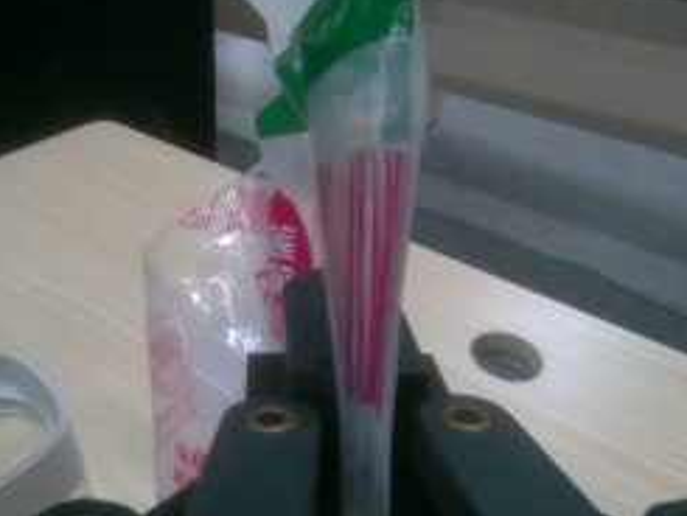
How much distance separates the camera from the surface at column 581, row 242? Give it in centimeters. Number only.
174.8
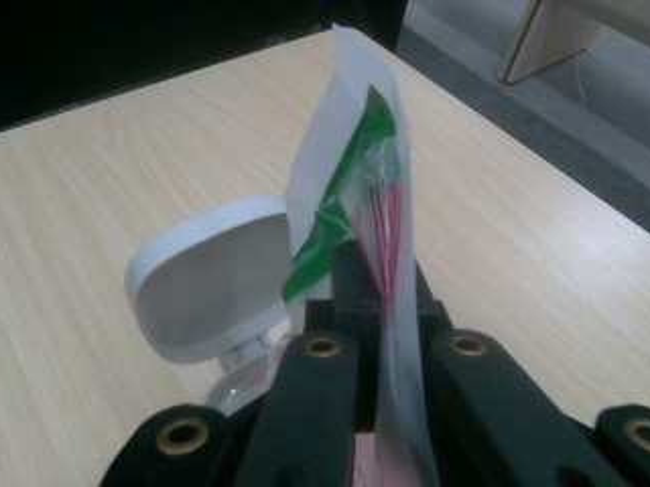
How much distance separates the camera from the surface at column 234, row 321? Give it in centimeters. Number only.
19.4
